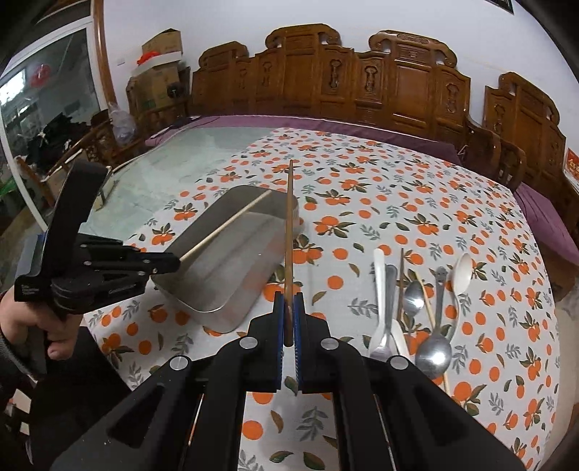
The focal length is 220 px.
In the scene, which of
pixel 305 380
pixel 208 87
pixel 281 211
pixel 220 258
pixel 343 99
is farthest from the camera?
pixel 208 87

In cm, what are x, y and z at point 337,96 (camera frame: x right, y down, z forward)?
(29.7, -88.6, 109.7)

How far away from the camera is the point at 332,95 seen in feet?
3.635

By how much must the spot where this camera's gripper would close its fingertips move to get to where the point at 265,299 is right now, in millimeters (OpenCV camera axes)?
(-28, 30, 135)

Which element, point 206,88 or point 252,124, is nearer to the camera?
point 252,124

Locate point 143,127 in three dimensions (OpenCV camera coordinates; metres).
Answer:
(-1.174, -0.945, 1.340)

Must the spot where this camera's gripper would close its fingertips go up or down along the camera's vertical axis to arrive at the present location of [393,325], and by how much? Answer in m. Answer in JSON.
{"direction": "down", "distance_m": 0.053}

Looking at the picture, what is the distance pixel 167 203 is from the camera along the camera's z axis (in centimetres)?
44.2

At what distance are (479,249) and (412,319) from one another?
0.697ft

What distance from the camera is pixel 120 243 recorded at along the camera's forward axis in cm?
19.5

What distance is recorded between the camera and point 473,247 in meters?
0.290

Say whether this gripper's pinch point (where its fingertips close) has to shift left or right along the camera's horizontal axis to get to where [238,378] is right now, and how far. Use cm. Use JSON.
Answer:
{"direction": "left", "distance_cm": 1.7}

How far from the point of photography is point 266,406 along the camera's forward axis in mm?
175

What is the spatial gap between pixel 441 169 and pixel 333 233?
435 millimetres

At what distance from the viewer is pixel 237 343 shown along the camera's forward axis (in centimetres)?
7.7

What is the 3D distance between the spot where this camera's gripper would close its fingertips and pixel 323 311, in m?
0.131

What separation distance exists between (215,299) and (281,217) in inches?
6.60

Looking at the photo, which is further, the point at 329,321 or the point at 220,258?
the point at 220,258

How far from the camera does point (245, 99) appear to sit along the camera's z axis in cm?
137.2

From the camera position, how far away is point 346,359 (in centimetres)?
6.9

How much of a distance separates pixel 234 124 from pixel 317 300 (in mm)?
1338

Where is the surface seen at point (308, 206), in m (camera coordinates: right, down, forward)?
(0.036, -0.067, 0.385)

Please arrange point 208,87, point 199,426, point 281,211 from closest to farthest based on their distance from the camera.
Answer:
point 199,426
point 281,211
point 208,87

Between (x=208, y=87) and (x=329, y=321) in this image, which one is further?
(x=208, y=87)

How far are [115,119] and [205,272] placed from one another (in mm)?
1936

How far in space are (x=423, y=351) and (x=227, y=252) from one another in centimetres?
28.8

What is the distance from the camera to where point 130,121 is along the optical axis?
4.306ft
